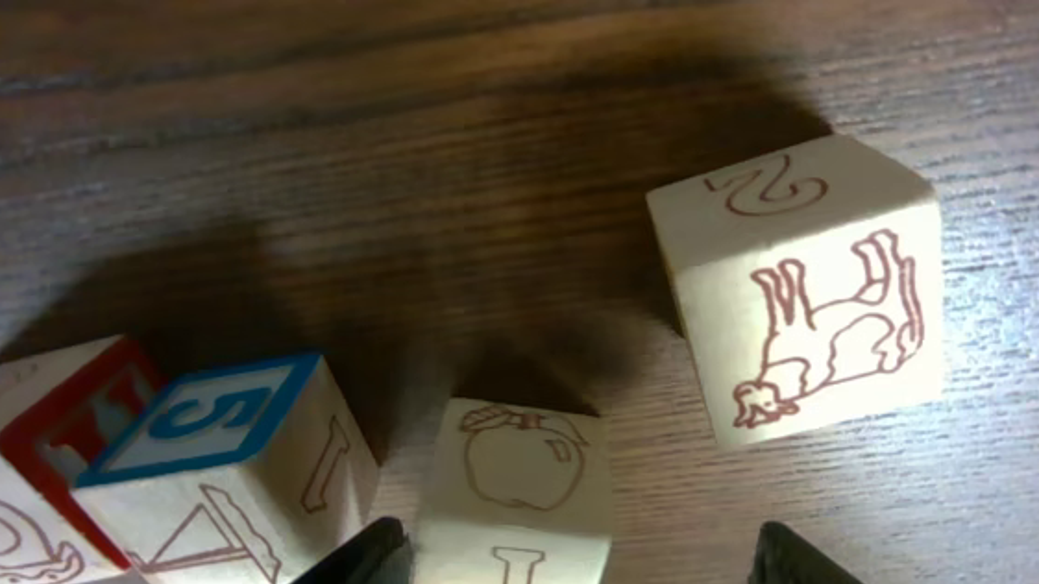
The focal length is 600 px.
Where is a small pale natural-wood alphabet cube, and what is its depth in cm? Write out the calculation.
Location: (514, 516)
Edges: (422, 510), (610, 537)
Apparent size = √((610 - 422)² + (537 - 510)²) = 190 px
Physical size ≈ 2.9 cm
Depth = focal length · physical size / apparent size = 600 · 2.9 / 190 = 9.2 cm
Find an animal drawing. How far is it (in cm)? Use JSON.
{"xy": [843, 340], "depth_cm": 7.3}
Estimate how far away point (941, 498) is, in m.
0.130
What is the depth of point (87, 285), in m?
0.102
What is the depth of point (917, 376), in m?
0.076
